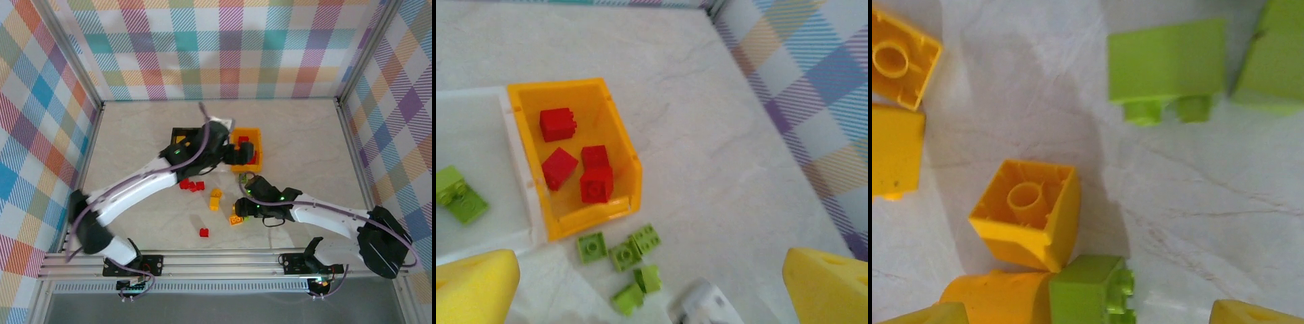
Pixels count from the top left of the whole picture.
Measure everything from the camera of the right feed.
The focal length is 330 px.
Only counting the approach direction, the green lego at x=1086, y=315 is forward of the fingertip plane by 1.0 centimeters.
